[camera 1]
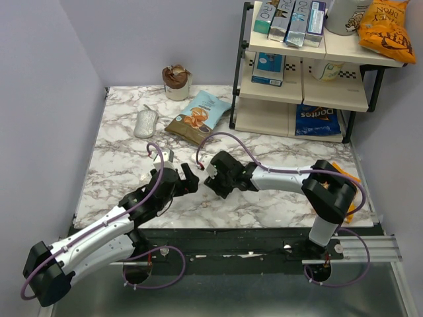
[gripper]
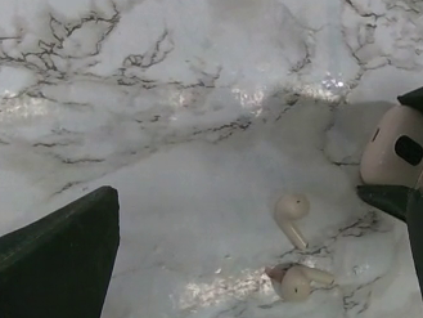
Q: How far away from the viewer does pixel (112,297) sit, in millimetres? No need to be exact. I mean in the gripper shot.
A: 242
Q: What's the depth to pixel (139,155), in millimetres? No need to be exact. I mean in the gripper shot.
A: 246
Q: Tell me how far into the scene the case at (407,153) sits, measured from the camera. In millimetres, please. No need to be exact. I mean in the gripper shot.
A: 265
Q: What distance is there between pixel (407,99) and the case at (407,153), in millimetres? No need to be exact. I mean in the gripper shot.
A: 30
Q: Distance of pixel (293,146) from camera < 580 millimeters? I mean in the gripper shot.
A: yes
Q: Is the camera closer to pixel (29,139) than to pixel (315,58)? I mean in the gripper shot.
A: yes
